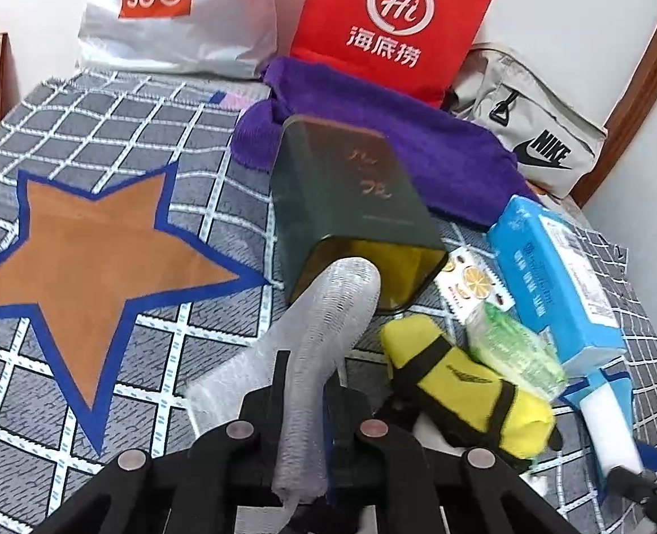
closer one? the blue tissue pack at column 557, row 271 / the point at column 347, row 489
point at column 347, row 489
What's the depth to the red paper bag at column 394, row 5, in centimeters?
33.9
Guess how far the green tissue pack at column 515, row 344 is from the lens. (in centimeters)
18.2
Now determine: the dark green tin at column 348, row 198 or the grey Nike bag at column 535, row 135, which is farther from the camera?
grey Nike bag
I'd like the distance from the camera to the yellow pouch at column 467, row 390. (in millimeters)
148
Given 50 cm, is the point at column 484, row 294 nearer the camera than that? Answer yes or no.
yes
